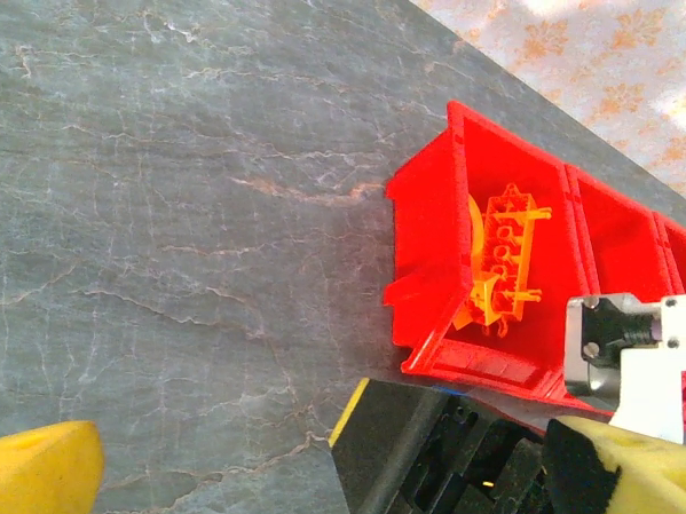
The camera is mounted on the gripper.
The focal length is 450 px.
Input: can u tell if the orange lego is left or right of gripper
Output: right
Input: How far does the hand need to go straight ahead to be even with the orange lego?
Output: around 25.5 cm
